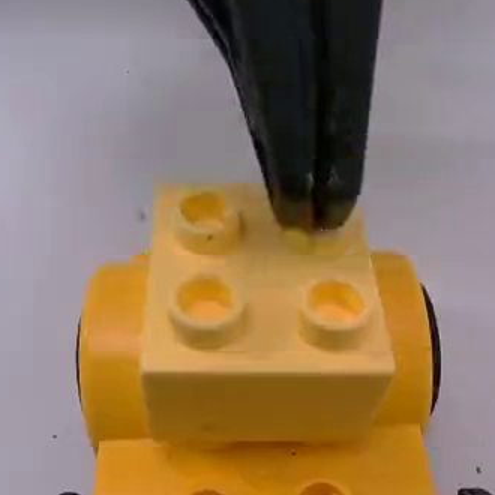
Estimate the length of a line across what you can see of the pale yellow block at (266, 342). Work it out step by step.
True size ≈ 3.8 cm
Edge pixels: (263, 190), (269, 442)
Apparent size = √((269 - 263)² + (442 - 190)²) = 252 px
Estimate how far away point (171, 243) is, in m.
0.08
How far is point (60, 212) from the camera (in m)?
0.16
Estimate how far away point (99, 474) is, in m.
0.09
